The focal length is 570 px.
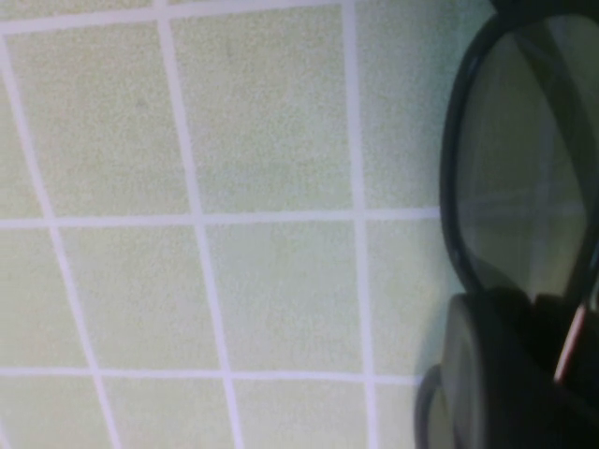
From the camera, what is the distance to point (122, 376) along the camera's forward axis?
6.88 inches

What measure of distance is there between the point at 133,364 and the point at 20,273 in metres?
0.042

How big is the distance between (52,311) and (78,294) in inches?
0.42

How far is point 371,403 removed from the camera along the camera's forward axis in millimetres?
167

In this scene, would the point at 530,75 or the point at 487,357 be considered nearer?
the point at 487,357

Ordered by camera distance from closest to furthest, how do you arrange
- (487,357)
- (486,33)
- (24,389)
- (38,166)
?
(487,357) → (486,33) → (38,166) → (24,389)

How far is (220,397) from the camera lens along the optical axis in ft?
0.569

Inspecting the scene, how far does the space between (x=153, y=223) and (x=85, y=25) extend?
51 millimetres

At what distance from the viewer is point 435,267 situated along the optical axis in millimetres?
148

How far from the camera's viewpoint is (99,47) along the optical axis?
0.137m

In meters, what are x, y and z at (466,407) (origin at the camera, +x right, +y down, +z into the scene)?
(0.020, 0.021, 0.069)

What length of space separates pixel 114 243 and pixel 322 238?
5.8 centimetres

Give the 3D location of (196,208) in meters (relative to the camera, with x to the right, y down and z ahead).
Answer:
(-0.027, -0.008, 0.150)

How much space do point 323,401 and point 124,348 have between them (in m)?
0.062

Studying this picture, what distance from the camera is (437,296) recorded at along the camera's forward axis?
0.497ft

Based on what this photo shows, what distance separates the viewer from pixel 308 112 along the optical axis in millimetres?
137

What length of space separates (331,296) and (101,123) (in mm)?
75

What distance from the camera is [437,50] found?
0.420ft

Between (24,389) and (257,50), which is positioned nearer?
(257,50)

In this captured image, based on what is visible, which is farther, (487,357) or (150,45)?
(150,45)

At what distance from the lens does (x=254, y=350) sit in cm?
16.5

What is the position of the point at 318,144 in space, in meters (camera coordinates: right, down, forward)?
(0.005, -0.023, 0.139)

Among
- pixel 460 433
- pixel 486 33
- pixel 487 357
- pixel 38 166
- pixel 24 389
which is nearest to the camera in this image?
pixel 460 433
